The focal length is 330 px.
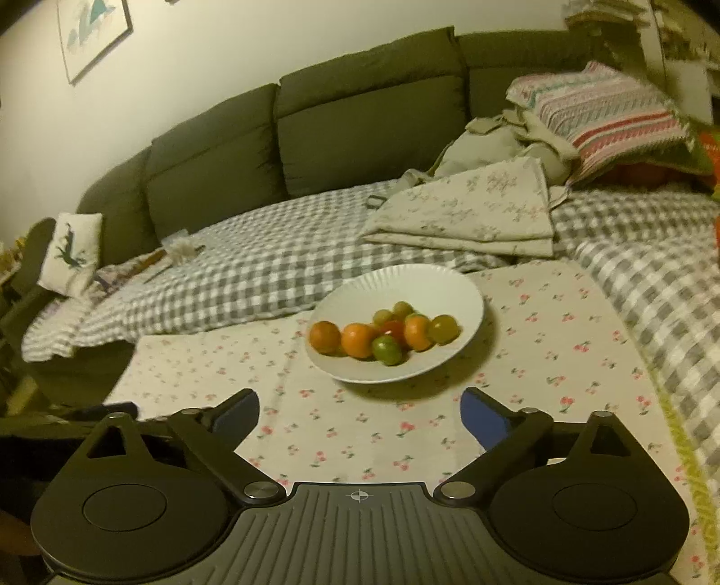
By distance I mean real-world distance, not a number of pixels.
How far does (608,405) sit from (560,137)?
0.472m

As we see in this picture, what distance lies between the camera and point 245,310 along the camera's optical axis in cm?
53.5

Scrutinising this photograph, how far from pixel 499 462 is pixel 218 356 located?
500mm

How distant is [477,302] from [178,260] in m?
0.696

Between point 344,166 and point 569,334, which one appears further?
point 344,166

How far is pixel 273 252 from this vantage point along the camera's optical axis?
0.585 m

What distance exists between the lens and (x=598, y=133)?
0.413m

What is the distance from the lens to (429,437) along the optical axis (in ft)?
0.947

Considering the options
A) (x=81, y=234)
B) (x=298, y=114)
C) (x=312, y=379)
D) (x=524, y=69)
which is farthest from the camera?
(x=81, y=234)

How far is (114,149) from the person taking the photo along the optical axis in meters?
1.118

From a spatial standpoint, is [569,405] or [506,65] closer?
[569,405]

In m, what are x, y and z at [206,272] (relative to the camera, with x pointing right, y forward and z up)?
(-0.301, 0.603, 0.077)

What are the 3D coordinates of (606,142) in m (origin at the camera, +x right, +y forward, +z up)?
(0.417, 0.403, 0.287)

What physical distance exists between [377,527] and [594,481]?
4.5 centimetres

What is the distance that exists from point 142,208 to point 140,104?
51.2 cm

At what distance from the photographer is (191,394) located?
0.433 metres

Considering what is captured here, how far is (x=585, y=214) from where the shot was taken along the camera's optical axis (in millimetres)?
431

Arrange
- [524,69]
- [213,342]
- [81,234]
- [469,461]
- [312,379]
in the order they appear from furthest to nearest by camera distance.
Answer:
[81,234] > [524,69] > [213,342] > [312,379] > [469,461]

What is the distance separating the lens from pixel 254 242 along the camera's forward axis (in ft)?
2.206

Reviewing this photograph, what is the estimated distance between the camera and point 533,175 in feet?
1.591

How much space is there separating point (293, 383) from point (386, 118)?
76.2 cm

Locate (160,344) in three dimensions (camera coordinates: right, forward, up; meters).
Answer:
(-0.392, 0.571, -0.064)
